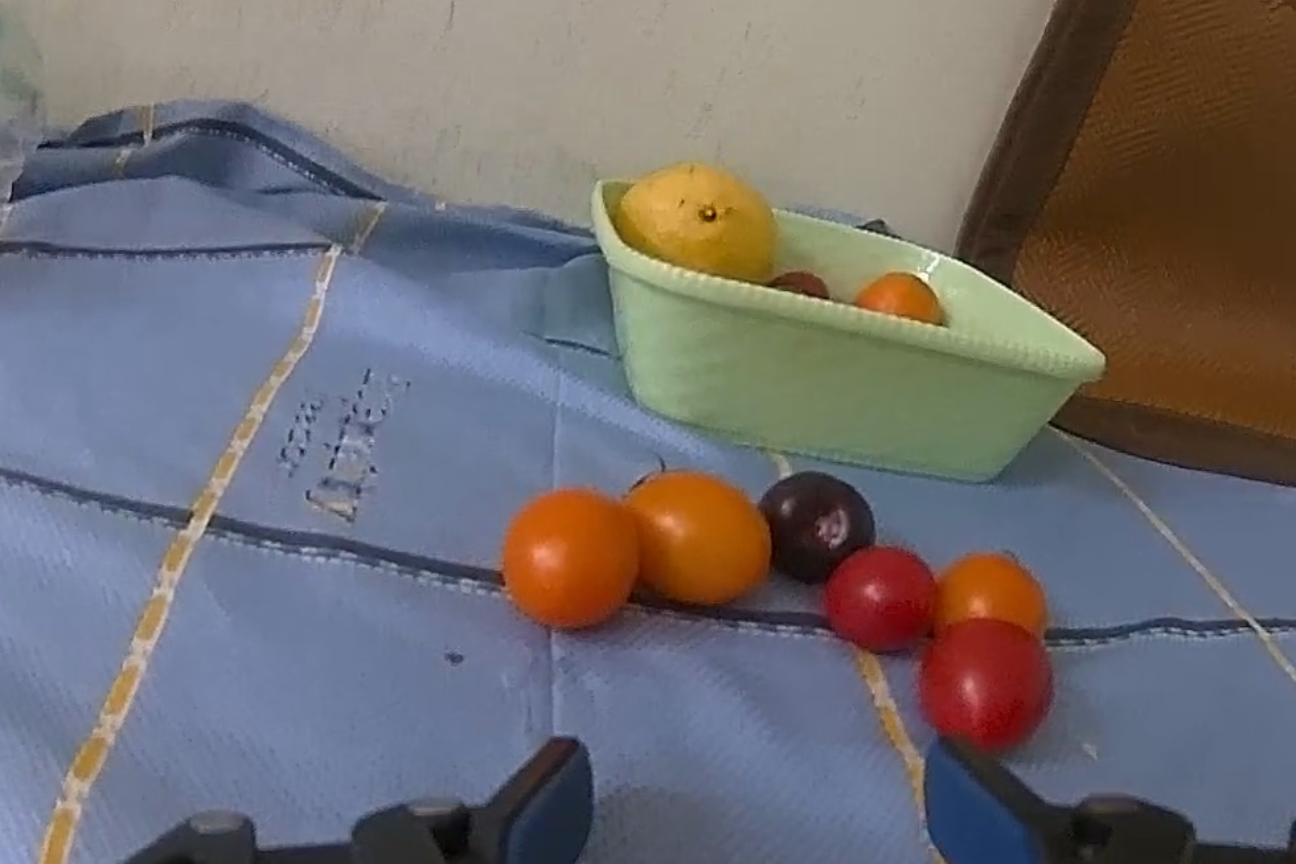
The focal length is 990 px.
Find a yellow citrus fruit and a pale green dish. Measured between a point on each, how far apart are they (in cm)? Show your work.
Yellow citrus fruit: at (697, 218), depth ≈ 35.7 cm
Pale green dish: at (829, 381), depth ≈ 29.2 cm
Gap across the image ≈ 8.5 cm
Depth gap = 35.7 - 29.2 = 6.5 cm
Total distance = sqrt(gap across the image^2 + depth gap^2) = sqrt(8.5^2 + 6.5^2) = 10.7 cm
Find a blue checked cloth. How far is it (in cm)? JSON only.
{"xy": [87, 573], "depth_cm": 16.8}
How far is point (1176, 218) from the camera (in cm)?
50.4
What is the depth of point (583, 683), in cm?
19.3
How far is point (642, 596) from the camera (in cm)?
22.2
